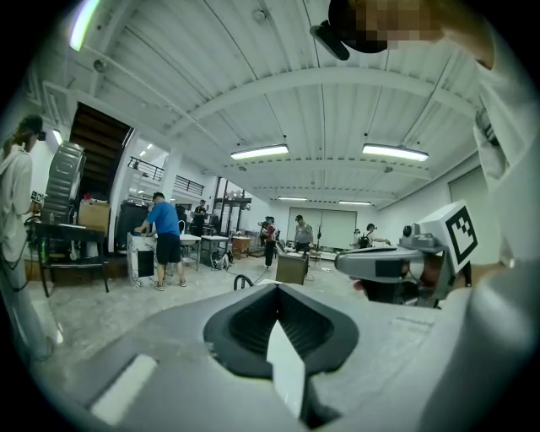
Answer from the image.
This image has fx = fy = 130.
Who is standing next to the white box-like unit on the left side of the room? A person in a blue top and dark shorts is standing next to it.
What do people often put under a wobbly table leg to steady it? A folded piece of paper or cardboard
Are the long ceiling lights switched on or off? Switched on
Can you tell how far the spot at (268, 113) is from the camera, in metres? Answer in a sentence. That's 1.59 meters.
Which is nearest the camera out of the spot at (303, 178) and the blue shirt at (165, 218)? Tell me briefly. The blue shirt at (165, 218), by the look of it.
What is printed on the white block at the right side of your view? It is a black-and-white square marker pattern.
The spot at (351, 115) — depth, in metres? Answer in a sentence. It's 1.34 meters away.
